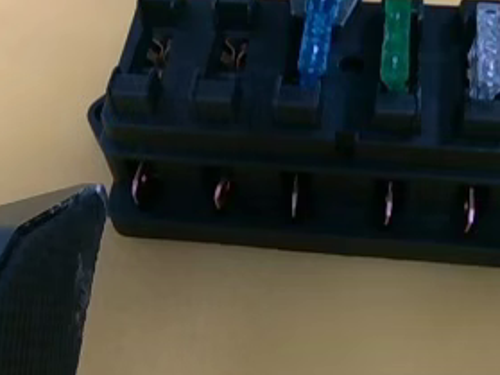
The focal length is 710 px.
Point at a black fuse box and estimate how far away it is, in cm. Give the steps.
Position in the image: (228, 153)
Opposite edges: (350, 254), (370, 4)
Apparent size = √((370 - 350)² + (254 - 4)²) = 251 px
Physical size ≈ 4.8 cm
Distance = focal length × physical size / apparent size = 710 × 4.8 / 251 = 13.6 cm
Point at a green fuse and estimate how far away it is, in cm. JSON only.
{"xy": [398, 8], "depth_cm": 12.5}
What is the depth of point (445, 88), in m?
0.12
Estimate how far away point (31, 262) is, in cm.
7.5
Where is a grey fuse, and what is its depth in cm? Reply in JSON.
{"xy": [486, 76], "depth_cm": 11.8}
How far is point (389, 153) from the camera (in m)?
0.12
